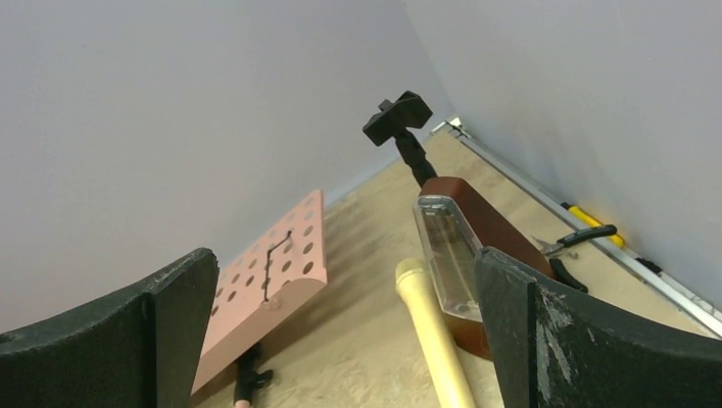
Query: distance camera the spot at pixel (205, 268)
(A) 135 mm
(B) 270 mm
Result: A
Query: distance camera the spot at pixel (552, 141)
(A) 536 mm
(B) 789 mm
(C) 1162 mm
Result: A
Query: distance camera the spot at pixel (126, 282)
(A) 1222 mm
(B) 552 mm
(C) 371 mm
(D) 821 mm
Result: D
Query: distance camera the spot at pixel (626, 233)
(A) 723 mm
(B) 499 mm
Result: B
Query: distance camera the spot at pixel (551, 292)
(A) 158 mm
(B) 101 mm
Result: B
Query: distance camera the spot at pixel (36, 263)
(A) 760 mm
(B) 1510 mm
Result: A
